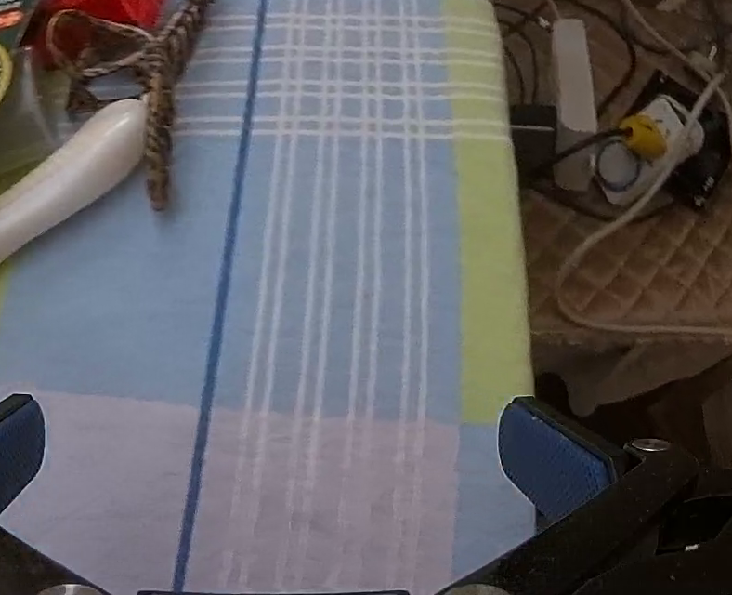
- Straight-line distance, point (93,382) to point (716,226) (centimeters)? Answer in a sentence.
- It's about 57.5 centimeters.
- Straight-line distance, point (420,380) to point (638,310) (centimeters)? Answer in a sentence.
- It's about 42.3 centimeters.
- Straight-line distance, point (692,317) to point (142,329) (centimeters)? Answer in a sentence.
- It's about 50.3 centimeters.
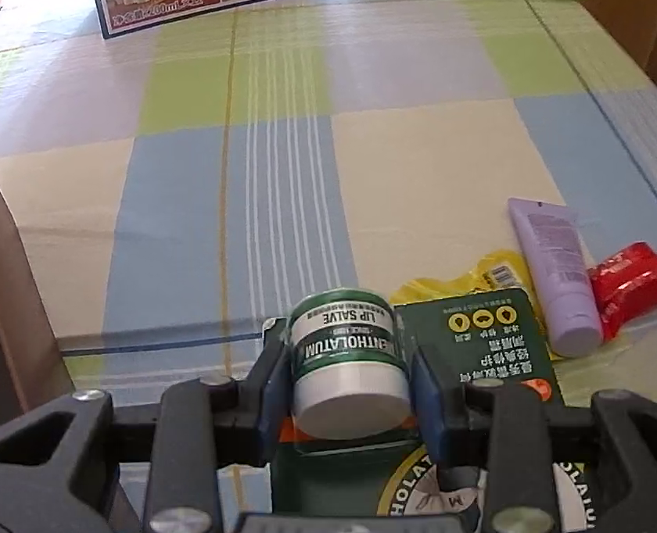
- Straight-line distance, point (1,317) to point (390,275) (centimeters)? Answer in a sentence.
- It's about 21.1 centimeters.
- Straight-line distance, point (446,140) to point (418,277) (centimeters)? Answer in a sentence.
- It's about 12.2 centimeters.
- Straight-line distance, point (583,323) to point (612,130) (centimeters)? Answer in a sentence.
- It's about 21.2 centimeters.
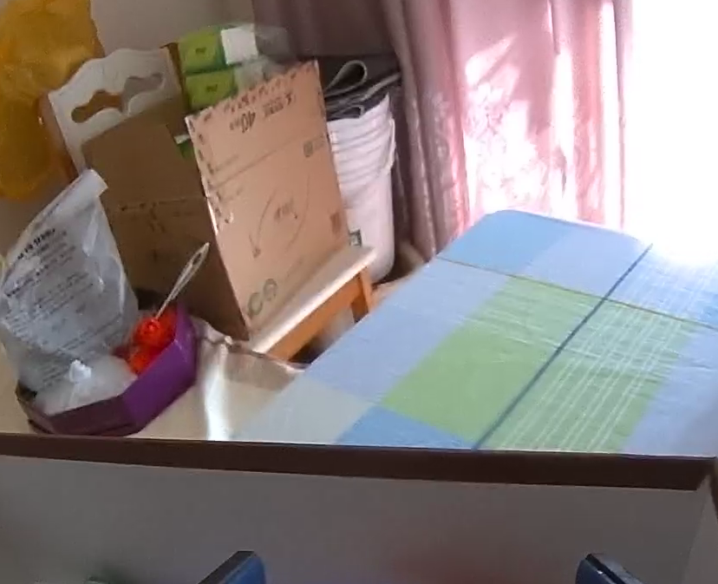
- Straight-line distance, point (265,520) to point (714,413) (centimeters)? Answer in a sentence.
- It's about 26.7 centimeters.
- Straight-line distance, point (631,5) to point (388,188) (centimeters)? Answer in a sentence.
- It's about 70.2 centimeters.
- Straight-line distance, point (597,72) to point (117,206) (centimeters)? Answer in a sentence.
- It's about 97.7 centimeters.
